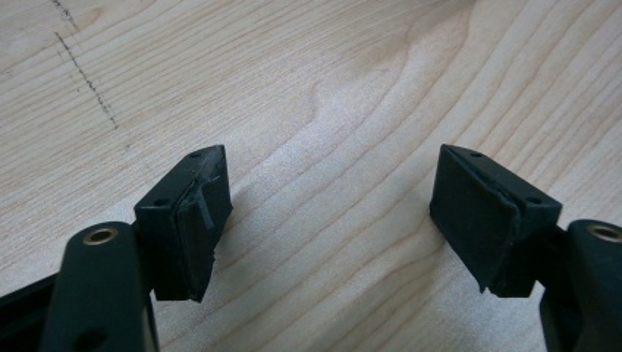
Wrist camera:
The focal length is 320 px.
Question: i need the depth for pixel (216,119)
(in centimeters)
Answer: roughly 12.1 cm

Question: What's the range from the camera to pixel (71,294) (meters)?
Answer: roughly 0.052 m

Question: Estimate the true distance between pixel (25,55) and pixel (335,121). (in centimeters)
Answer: roughly 13.3 cm

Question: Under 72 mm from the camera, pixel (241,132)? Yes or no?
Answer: no

